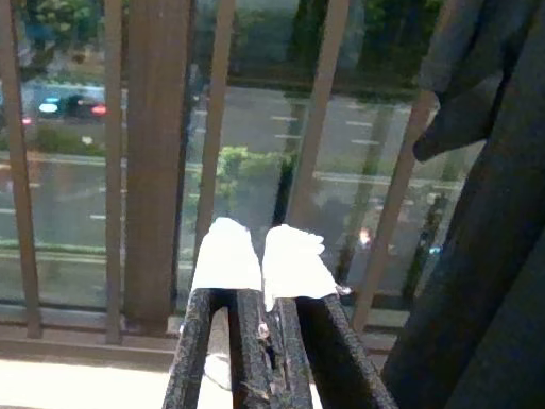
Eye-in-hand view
sensor-to-surface at x=30, y=386 distance (centimeters) = 106.5
sensor-to-surface at x=135, y=389 distance (centimeters) = 108.6
sensor-to-surface at x=81, y=319 distance (centimeters) = 112.5
sensor-to-surface at x=56, y=321 distance (centimeters) = 112.1
sensor-to-surface at x=60, y=347 distance (centimeters) = 110.3
sensor-to-surface at x=123, y=365 distance (centimeters) = 111.4
